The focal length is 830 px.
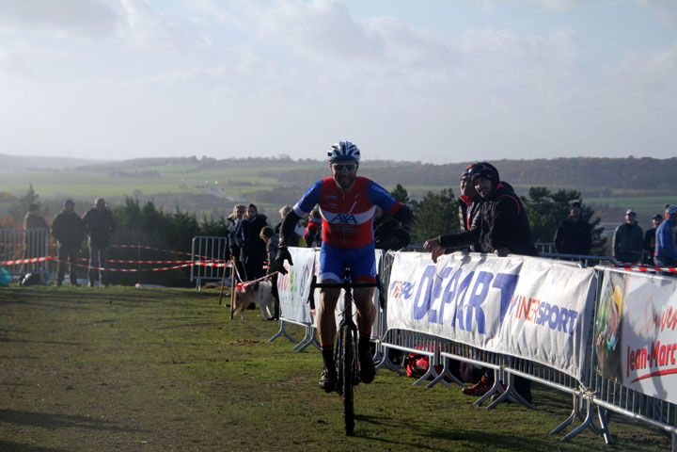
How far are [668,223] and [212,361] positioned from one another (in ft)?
38.0

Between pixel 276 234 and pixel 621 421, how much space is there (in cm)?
983

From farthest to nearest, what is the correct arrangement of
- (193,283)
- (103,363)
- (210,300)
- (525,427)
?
1. (193,283)
2. (210,300)
3. (103,363)
4. (525,427)

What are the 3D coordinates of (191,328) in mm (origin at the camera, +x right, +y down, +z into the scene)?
(-2711, 1880, 15289)

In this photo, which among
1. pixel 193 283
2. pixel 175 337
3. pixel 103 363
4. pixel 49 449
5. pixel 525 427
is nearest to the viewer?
pixel 49 449

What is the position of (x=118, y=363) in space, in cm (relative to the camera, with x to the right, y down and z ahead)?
(-281, 176, 1062)

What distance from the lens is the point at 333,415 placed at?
7547mm

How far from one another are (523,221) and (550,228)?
50232 mm

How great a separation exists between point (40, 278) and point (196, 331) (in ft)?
41.6

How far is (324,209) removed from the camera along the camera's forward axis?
737 cm

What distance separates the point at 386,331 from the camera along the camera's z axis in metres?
10.2

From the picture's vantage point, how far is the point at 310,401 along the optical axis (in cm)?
822

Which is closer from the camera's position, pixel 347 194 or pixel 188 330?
pixel 347 194

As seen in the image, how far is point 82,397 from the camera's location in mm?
8180

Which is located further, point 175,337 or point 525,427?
point 175,337

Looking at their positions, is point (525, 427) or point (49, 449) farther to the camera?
point (525, 427)

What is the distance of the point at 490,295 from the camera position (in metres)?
8.01

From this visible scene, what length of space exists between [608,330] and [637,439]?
1.09 m

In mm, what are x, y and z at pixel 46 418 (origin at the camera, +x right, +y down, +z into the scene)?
(-2511, 1654, 7137)

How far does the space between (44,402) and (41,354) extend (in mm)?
3727

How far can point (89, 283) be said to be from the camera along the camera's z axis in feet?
81.9

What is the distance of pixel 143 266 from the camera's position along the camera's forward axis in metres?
45.6

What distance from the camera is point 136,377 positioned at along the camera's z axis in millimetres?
9586
